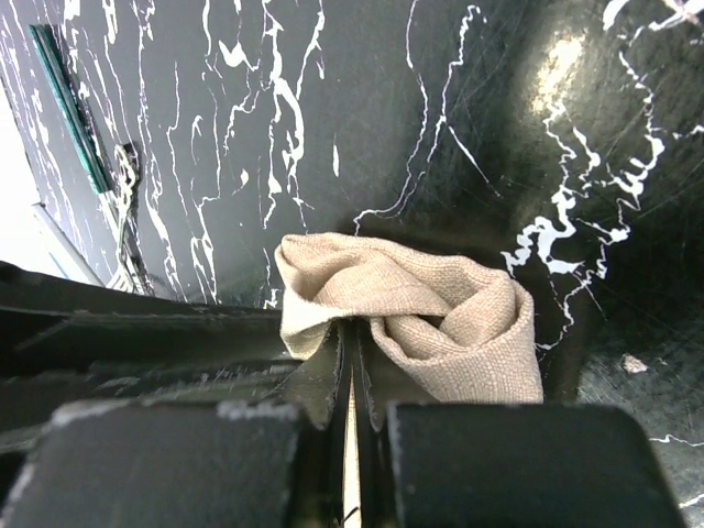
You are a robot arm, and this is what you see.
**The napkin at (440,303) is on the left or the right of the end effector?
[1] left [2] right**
2

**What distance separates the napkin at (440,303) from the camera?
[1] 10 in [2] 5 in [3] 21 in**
2

